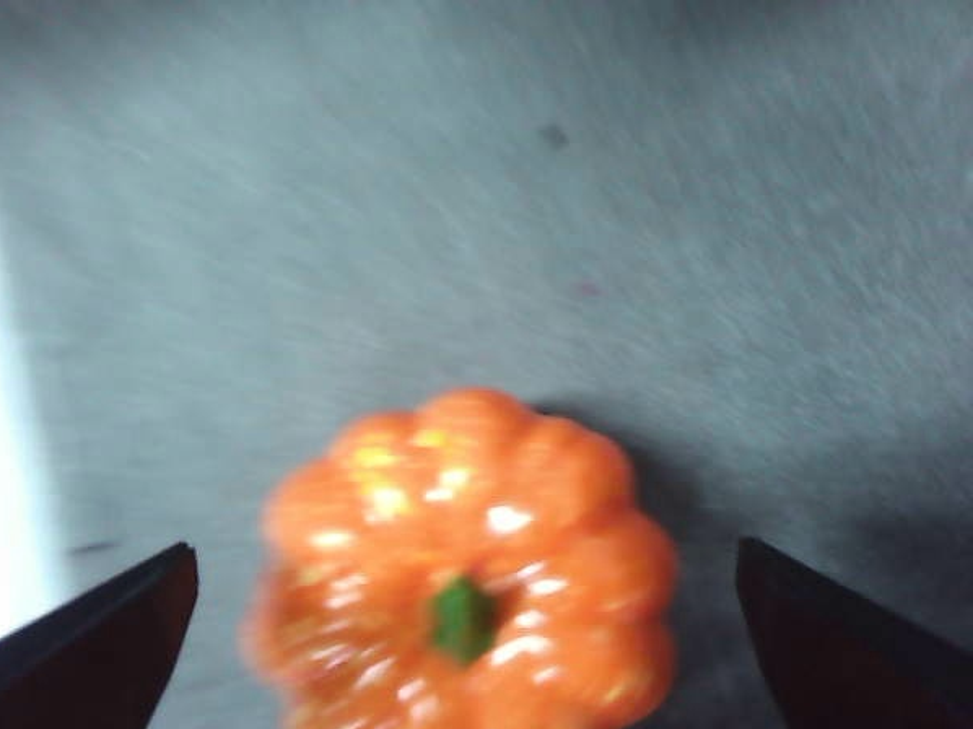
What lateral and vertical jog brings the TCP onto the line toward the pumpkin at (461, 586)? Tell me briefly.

Move 0.2 centimetres left and 0.6 centimetres down.

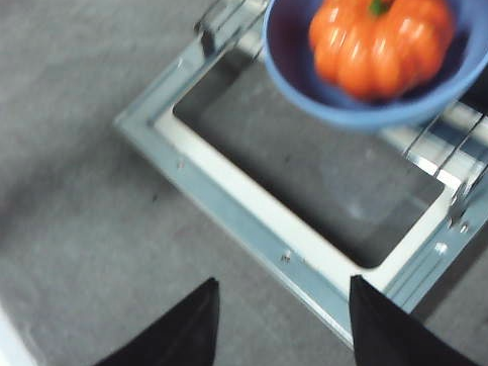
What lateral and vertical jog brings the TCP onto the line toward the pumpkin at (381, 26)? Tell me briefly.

Move 5.4 centimetres right and 6.1 centimetres up.

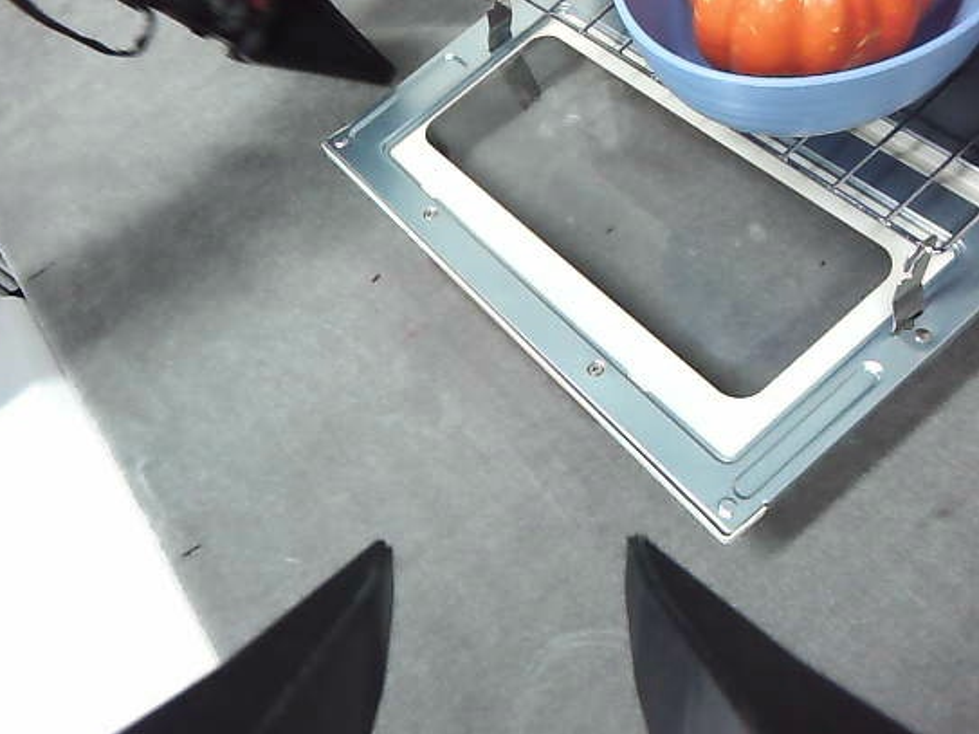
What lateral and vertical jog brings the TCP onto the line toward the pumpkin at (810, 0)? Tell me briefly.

Move 9.9 centimetres right and 8.8 centimetres up.

